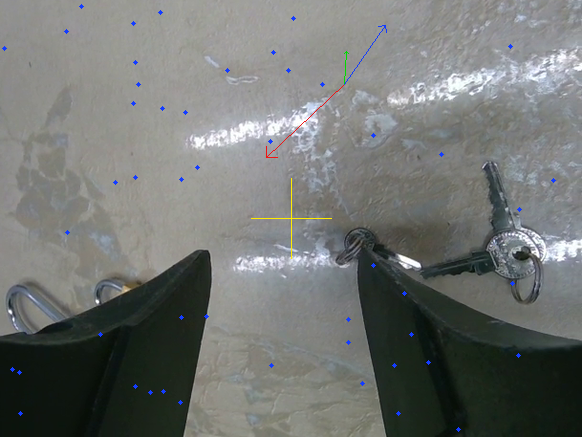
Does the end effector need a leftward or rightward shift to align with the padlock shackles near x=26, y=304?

Pretty sure it's left.

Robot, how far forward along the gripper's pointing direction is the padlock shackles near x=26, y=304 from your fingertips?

I'd say 52 mm.

